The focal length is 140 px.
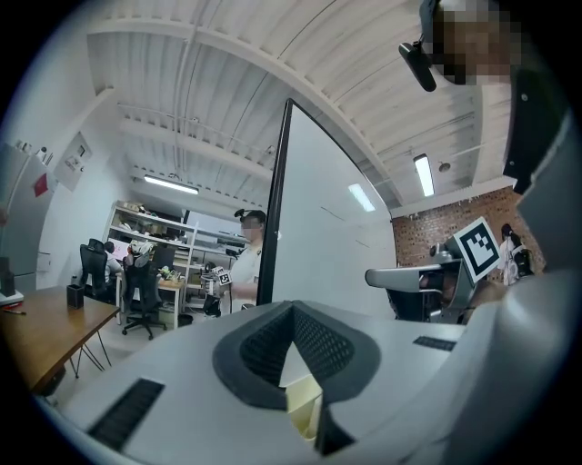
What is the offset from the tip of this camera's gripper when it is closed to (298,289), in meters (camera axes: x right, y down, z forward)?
(0.004, 0.061, 0.148)

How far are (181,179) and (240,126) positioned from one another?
2499 millimetres

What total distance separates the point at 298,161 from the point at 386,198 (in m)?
3.893

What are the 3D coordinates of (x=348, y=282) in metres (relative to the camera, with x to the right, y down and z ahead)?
(0.174, 0.161, 0.395)

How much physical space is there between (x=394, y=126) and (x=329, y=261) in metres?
2.415

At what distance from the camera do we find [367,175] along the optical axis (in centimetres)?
262.6

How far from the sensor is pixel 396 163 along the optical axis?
2124 mm

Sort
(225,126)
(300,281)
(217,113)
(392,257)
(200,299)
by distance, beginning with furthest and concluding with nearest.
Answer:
(200,299) → (225,126) → (217,113) → (392,257) → (300,281)

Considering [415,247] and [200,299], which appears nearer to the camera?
[415,247]

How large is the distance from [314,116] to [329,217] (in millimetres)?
1941

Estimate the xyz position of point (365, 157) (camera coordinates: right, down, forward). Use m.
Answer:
(1.320, -1.357, 2.166)

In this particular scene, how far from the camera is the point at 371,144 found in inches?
73.65

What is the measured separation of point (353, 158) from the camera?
2.240 m

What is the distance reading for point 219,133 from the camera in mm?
1808

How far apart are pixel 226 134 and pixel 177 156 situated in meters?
1.393

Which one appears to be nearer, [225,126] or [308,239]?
[308,239]

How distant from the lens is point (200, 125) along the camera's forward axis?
5.216 ft

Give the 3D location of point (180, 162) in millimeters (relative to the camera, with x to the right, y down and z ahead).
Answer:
(-2465, -1529, 2326)

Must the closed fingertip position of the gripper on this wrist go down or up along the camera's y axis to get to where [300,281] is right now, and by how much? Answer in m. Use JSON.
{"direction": "down", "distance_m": 0.048}

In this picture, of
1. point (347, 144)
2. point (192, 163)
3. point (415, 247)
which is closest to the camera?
point (347, 144)

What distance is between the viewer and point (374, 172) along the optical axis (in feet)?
8.138

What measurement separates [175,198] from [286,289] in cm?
456.7

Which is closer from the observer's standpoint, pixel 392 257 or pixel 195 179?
pixel 392 257

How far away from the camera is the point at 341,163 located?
537 mm

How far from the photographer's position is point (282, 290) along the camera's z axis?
0.764ft

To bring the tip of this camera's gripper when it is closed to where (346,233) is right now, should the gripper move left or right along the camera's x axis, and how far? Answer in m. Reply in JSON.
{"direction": "right", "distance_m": 0.171}

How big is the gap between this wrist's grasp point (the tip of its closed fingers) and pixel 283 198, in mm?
205
